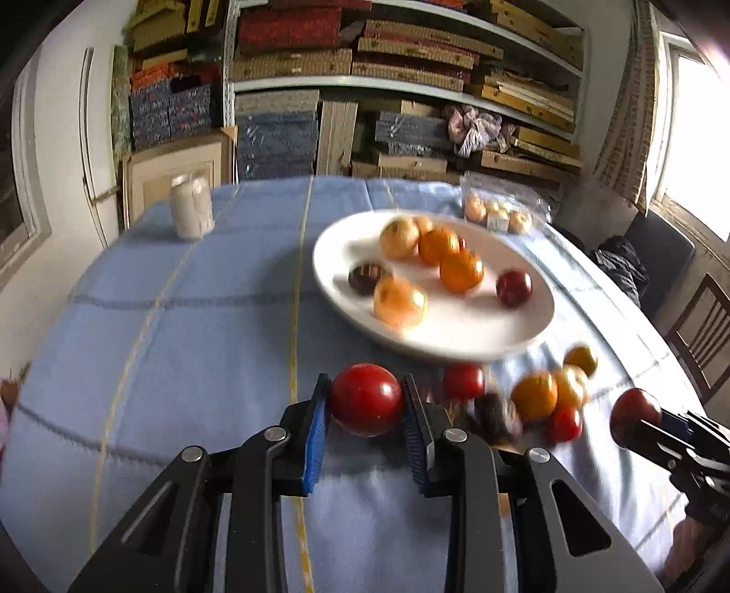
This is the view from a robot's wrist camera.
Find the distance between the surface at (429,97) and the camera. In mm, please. ~1102mm
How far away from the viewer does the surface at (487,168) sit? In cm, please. ~119.1cm
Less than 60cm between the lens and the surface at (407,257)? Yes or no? yes
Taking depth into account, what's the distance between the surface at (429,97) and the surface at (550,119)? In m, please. ~0.685m
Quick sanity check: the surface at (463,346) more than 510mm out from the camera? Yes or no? no
